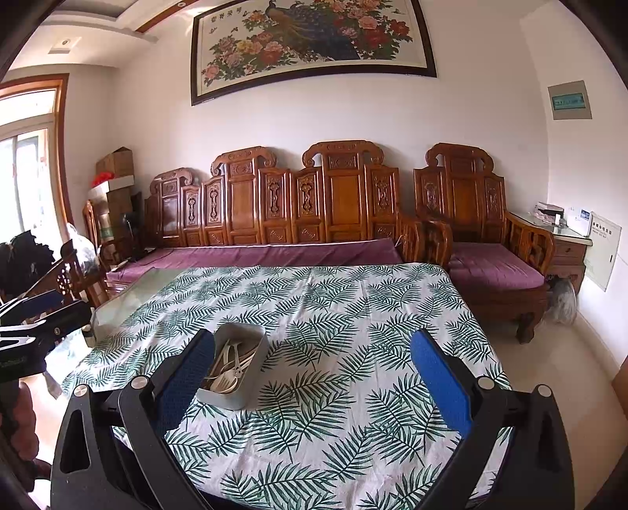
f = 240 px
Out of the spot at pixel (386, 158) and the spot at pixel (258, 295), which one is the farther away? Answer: The spot at pixel (386, 158) lies farther out.
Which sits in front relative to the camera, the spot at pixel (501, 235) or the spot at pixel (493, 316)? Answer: Pretty sure it's the spot at pixel (493, 316).
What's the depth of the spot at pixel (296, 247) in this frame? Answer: The spot at pixel (296, 247) sits about 149.9 cm away.
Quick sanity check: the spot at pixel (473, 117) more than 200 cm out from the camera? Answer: No.
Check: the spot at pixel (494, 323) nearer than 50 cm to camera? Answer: No.
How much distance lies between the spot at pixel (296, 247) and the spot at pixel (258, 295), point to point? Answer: Roughly 75.5 cm in a straight line.
